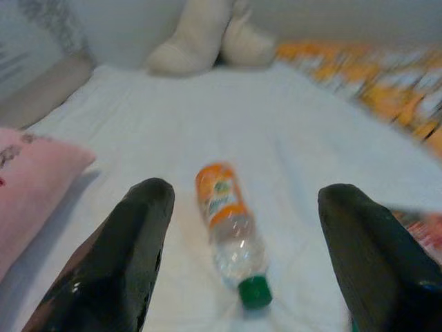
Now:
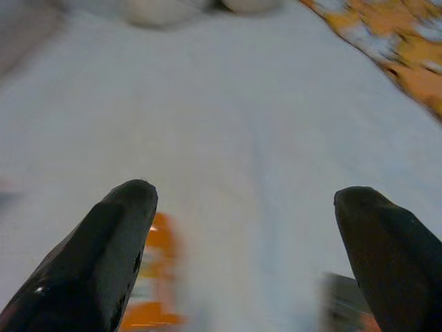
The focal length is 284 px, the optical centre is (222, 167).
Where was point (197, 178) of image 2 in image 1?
hidden
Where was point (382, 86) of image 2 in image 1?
[356, 118]
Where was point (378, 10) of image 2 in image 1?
[345, 69]
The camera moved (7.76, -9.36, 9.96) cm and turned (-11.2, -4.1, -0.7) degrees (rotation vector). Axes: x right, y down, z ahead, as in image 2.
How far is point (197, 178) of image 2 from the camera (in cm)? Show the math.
In image 1: hidden, so can't triangulate
Estimated depth: about 37.1 cm
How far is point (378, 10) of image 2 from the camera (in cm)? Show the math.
In image 1: (345, 69)
Lens distortion: small
Corrected for the turn = (345, 69) rotated by (11.2, 4.1, 0.7) degrees = (385, -2)
Shift in y = -2 - 10 = -12 px
Pixels from centre = -2 - 167 = -169 px
Depth = (focal length * move down - pixels from centre * move ahead) / shift = (284 * (-9.36) - (-169) * 9.96) / (-12) = (-2658.24 - (-1683.24)) / (-12) = -975 / (-12) = 81.2 cm
